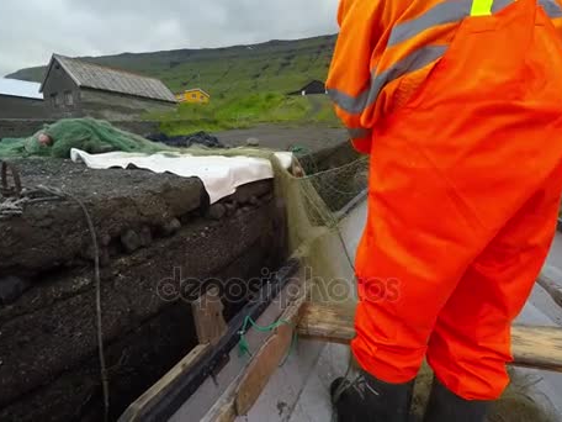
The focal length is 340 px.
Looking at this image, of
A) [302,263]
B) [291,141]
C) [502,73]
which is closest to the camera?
[502,73]

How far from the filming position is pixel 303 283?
2.16 m

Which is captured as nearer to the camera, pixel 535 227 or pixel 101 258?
pixel 535 227

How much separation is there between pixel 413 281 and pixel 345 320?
85cm

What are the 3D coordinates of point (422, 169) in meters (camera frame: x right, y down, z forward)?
(0.41, -0.12, 1.00)

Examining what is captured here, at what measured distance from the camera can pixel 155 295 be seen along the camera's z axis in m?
1.64

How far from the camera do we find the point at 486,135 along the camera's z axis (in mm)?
941

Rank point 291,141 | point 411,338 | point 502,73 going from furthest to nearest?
point 291,141 > point 411,338 > point 502,73

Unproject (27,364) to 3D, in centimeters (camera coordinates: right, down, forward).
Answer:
(-83, 50, 112)

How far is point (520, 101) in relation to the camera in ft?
3.04

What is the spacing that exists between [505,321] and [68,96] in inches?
1232

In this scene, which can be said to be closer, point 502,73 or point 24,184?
point 502,73

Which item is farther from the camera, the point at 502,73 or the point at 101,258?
the point at 101,258

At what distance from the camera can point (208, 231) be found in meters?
2.02

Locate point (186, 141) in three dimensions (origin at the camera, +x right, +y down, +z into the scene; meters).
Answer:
(-1.16, -0.86, 4.23)

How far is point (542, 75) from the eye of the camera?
95 centimetres

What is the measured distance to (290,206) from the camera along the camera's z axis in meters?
2.64

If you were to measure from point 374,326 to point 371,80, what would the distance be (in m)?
0.84

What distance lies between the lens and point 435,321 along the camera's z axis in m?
1.20

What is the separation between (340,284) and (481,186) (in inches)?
69.1

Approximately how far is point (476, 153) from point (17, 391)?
1.59 metres

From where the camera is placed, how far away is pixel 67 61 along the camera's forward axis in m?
25.9

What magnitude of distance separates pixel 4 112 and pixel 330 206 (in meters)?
38.5
